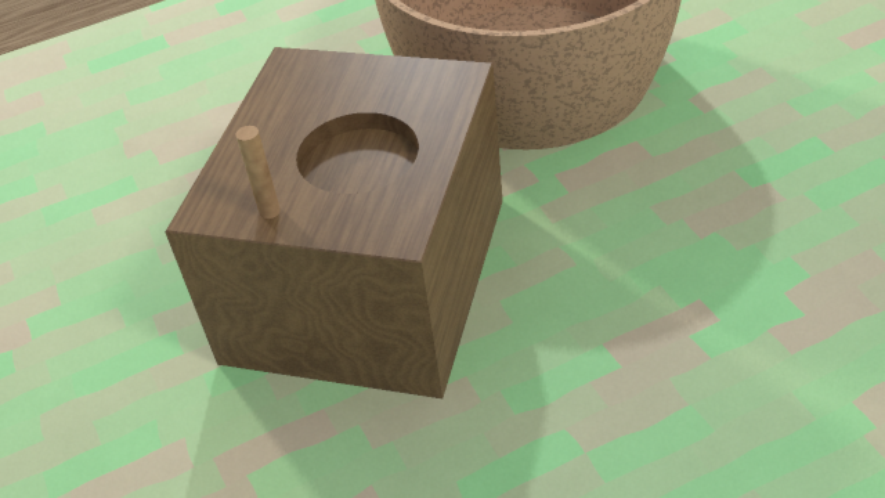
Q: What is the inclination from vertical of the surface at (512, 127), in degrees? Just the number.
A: 17
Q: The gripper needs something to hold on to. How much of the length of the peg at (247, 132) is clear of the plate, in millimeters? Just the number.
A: 34
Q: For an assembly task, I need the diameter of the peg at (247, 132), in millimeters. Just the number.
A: 7
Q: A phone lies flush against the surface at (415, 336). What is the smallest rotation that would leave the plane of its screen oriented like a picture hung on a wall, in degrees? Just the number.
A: 0
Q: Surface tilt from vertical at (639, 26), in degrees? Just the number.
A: 3
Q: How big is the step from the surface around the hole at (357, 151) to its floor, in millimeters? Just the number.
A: 8
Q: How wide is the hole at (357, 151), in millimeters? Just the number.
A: 44
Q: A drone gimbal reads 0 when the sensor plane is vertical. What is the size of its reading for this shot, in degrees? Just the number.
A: 46
